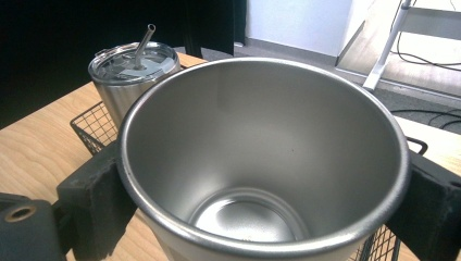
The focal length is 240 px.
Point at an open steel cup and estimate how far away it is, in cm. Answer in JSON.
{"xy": [261, 163], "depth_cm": 13.2}
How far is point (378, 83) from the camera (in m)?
1.598
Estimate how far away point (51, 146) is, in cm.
39.5
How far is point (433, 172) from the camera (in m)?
0.065
